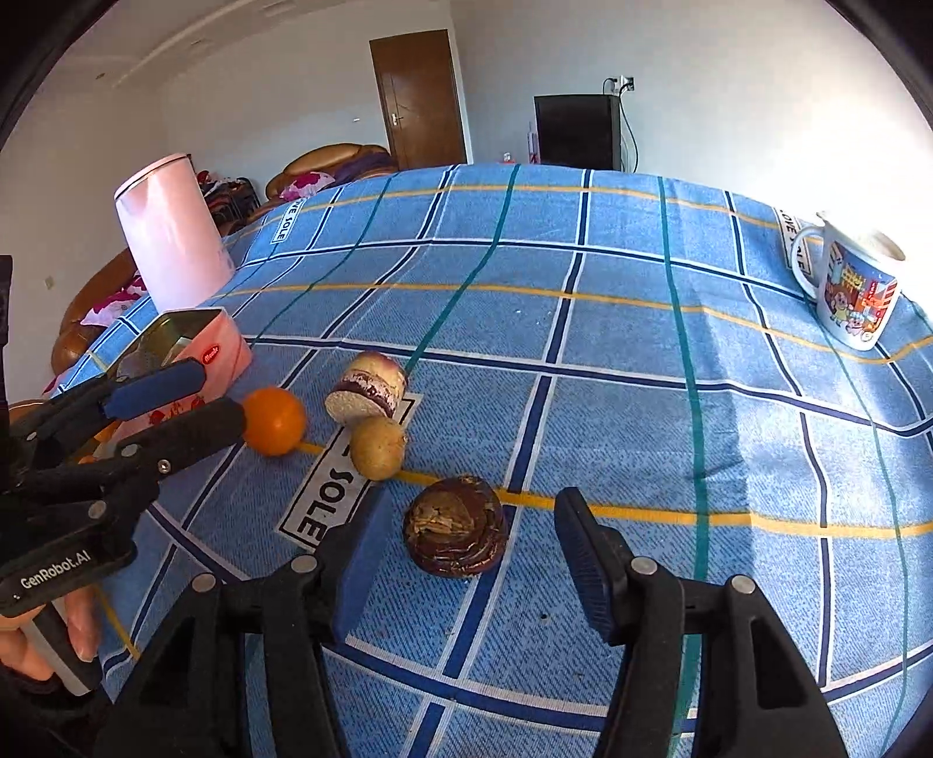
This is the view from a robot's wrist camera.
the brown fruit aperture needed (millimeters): 35
